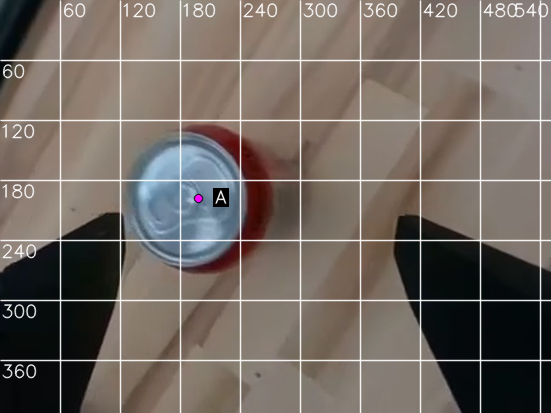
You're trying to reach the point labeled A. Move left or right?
left
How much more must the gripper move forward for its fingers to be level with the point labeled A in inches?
2.8
